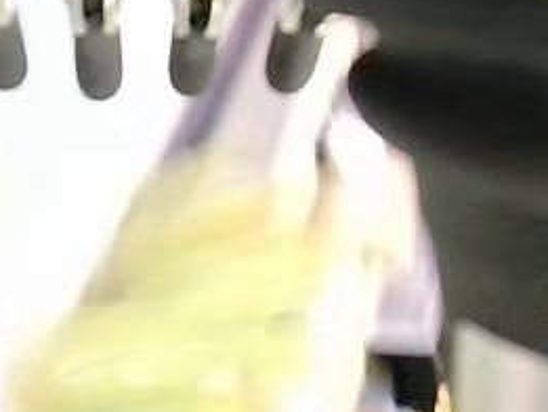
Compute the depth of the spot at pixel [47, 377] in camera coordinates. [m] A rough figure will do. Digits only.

0.16

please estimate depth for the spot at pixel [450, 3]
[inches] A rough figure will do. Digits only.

3

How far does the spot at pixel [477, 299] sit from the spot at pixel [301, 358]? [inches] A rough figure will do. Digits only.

2

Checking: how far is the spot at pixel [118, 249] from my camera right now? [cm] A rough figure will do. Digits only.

19

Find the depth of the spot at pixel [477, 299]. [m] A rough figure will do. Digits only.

0.13

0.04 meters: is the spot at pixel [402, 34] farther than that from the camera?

yes

